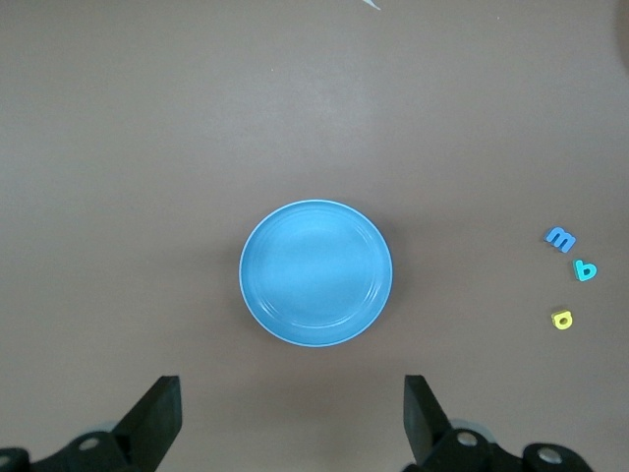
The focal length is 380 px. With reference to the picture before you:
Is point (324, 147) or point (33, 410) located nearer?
point (324, 147)

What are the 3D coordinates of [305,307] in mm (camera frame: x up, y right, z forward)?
(-91, -17, 517)

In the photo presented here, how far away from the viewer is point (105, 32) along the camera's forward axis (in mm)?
457

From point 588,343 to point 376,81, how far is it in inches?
18.69

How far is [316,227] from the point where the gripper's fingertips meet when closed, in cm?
34.4

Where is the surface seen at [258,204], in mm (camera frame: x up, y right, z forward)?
(47, -77, 499)

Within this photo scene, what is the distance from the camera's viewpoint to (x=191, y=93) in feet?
1.548

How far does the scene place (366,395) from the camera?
21.75 inches

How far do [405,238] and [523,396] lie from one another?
0.303m

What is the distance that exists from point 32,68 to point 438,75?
0.500 metres

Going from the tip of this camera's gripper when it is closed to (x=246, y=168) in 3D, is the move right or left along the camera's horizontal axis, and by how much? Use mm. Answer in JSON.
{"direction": "left", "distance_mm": 81}

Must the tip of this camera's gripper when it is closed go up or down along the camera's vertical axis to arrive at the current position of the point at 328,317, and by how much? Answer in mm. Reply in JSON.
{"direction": "down", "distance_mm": 42}

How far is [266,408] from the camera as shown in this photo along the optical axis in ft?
1.818

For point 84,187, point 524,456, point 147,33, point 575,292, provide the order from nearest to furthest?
point 524,456, point 147,33, point 84,187, point 575,292

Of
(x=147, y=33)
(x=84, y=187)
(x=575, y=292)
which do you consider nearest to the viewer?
(x=147, y=33)

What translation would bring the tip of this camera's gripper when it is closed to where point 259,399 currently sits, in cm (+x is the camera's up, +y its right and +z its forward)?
(-16.9, -7.3, 38.7)

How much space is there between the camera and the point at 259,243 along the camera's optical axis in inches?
19.44

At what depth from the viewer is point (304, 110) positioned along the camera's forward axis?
478 millimetres

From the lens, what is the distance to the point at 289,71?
1.538 feet

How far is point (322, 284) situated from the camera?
512 mm

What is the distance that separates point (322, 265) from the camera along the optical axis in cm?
50.8

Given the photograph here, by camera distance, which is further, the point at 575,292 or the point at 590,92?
the point at 575,292

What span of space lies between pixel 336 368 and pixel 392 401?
99mm

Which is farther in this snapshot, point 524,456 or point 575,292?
point 575,292

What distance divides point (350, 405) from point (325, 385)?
0.159 ft

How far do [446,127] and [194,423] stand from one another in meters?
0.544

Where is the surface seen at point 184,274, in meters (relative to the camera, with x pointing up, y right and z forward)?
(-0.047, -0.180, 0.515)
